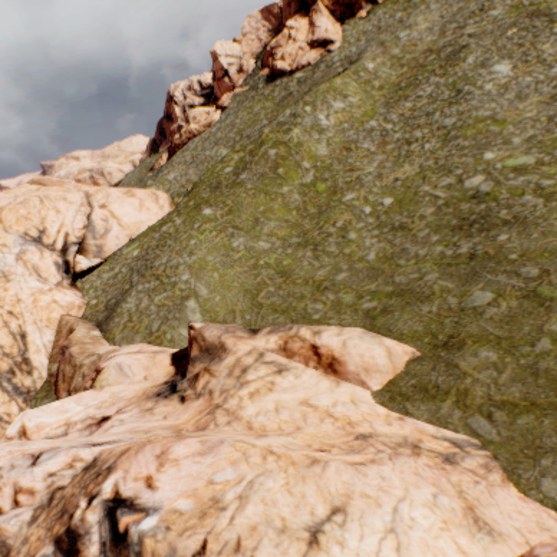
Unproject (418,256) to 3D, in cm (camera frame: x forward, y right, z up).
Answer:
(2822, 792, 112)

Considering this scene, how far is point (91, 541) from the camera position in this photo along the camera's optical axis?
9621 millimetres

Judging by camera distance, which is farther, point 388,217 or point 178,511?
point 388,217

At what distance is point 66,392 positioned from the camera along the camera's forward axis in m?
26.3

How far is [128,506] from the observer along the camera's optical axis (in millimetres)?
9661

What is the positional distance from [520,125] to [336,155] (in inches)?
542

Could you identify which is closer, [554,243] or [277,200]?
[554,243]

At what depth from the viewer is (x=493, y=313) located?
2080 cm

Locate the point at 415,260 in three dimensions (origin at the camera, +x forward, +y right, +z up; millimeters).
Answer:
(27962, 7694, 869)

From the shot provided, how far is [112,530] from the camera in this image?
30.9 ft

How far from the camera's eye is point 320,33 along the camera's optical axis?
73789 millimetres

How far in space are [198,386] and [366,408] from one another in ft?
23.2

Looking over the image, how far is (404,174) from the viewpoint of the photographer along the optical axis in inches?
1495

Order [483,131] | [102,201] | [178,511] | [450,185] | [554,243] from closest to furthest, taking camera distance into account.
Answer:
[178,511] < [554,243] < [450,185] < [483,131] < [102,201]

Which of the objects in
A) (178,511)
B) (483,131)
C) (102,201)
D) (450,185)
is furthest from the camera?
(102,201)

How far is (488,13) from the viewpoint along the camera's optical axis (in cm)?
5710

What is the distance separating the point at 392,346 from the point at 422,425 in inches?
184

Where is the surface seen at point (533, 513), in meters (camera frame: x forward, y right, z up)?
(12.33, 6.51, -6.14)

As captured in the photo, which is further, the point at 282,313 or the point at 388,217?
the point at 388,217

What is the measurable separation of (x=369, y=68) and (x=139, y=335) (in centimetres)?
4326

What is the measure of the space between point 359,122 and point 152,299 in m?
27.9

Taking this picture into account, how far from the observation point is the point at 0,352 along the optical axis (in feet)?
89.9

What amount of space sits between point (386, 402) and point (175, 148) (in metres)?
67.6
